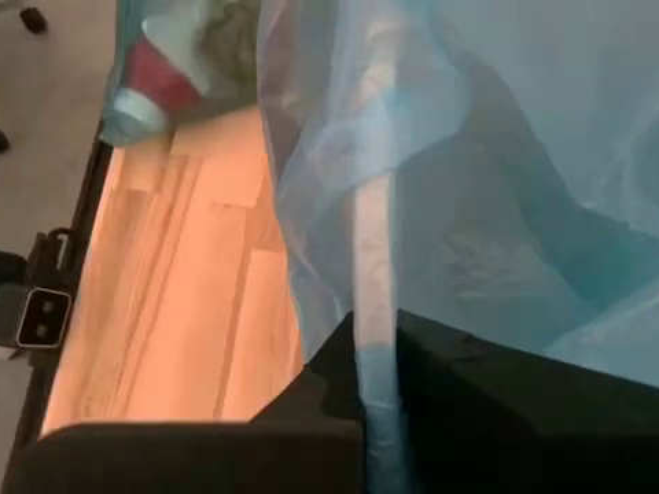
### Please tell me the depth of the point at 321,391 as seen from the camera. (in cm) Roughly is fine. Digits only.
7

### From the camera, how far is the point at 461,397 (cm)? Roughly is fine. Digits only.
6

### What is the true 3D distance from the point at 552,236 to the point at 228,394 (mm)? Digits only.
253

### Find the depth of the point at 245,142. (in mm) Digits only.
378

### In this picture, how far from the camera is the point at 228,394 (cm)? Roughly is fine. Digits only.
34

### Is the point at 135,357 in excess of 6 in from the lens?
Yes.

